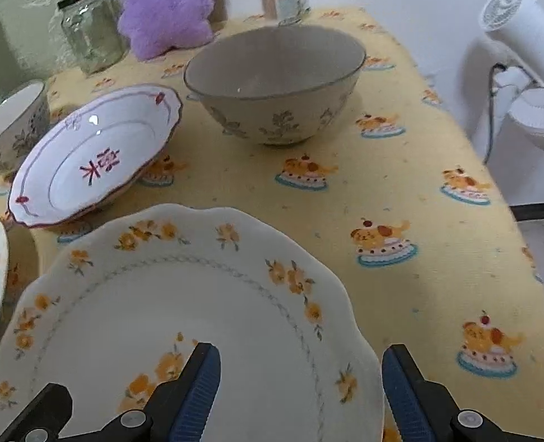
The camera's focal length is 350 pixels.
**Now determine: pixel <306, 192> or pixel <186, 303>, which is farther from the camera?**
Pixel <306, 192> is further.

**Depth order question: does pixel <419, 378> come after pixel <54, 398> going away from the camera?**
No

**Would you say pixel <386, 436> or pixel <479, 73> is farther from the camera?**
pixel <479, 73>

**the depth at pixel <540, 415>? (in cm)**
Approximately 11.7 cm.

**how far away is pixel <54, 398> from pixel <186, 303>
(in cm)**
Looks like 8.9 cm.

